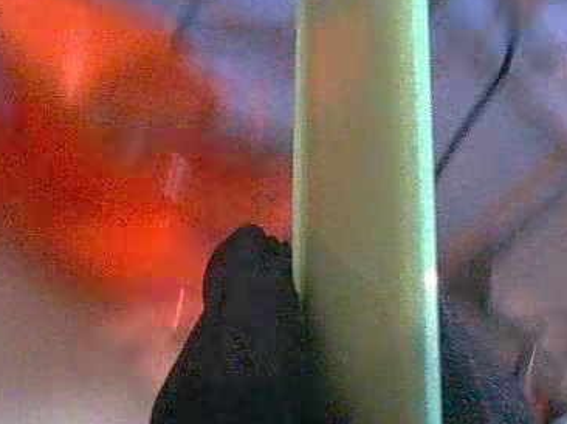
the surface at (104, 358) further from lens than the surface at (544, 198) no
Tell me if the surface at (205, 127) is nearer to the camera than 70 centimetres. yes
The surface at (384, 369) is how far from the camera? No need to be exact. Write numbers in words. six centimetres
How far into the scene is the surface at (550, 198), counting from the camera? No need to be exact. Write numbers in words. sixty centimetres
What's the z-distance of the surface at (239, 302) from the camera? No need to be exact. Write numbers in words. seven centimetres
What distance separates the surface at (209, 417) from the camera? No need to be exact. Write numbers in words. six centimetres
